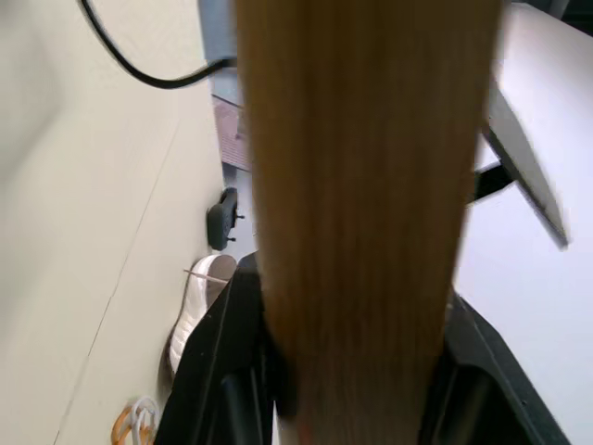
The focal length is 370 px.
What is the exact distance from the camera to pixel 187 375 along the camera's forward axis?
2.27 inches

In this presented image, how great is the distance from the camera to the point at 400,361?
61 mm

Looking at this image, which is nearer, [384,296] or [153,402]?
[384,296]

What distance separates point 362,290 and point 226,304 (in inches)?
1.04

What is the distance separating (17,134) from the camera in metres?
0.208

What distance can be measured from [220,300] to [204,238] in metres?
0.574

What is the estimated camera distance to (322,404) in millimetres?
66

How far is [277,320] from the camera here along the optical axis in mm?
61

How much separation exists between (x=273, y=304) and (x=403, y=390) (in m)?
0.028

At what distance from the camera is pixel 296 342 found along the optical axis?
6.1cm

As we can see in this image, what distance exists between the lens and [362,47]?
46mm

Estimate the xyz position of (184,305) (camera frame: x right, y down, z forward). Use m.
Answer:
(-0.148, 0.115, 0.505)

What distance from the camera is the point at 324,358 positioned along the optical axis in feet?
0.200

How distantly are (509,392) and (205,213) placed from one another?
60.3 centimetres

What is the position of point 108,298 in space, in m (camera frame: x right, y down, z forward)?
(-0.163, 0.069, 0.324)

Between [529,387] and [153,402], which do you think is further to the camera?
[153,402]

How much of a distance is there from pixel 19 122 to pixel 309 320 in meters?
0.233

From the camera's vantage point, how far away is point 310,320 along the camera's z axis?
5.8 cm

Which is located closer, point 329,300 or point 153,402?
point 329,300

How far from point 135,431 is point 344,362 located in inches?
14.93

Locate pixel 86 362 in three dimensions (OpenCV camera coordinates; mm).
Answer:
(-167, 114, 295)
